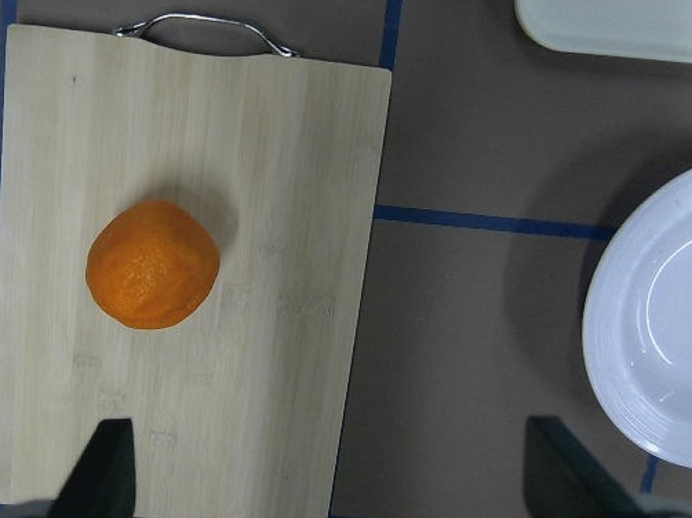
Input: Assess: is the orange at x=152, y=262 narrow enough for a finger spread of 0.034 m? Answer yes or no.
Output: no
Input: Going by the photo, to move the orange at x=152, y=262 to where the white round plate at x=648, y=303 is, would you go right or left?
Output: right
